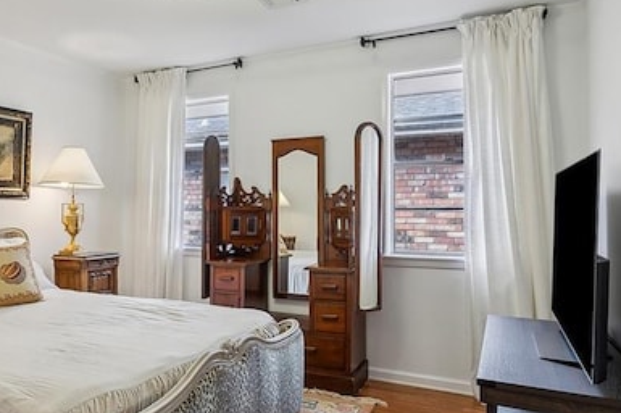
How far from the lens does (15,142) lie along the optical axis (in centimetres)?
352

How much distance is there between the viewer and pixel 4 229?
3.43m

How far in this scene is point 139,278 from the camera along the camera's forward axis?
175 inches

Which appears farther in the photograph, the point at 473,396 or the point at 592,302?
the point at 473,396

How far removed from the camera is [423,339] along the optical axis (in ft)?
12.4

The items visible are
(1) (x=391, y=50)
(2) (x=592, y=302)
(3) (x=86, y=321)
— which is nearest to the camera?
(2) (x=592, y=302)

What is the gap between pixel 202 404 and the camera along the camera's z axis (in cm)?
177

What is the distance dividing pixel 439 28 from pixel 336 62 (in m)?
0.75

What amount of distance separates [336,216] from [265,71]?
1348 mm

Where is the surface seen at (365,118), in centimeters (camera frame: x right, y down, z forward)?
(38, -65, 388)

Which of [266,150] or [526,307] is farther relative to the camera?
[266,150]

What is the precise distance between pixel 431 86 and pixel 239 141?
1.54 metres

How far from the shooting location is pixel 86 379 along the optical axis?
1545 mm

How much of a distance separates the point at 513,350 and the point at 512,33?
214 cm

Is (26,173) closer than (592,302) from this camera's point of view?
No

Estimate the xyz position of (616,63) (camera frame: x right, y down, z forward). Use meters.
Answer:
(1.37, -0.65, 2.56)

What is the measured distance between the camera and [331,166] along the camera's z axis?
3.95 meters

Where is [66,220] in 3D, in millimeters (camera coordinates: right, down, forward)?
(-1924, 109, 3765)

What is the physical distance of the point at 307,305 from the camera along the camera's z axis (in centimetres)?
395

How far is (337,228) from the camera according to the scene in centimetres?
384

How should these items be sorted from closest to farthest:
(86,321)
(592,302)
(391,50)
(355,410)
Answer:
(592,302)
(86,321)
(355,410)
(391,50)

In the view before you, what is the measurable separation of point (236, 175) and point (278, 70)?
0.92 meters

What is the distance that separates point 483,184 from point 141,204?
2.80 metres
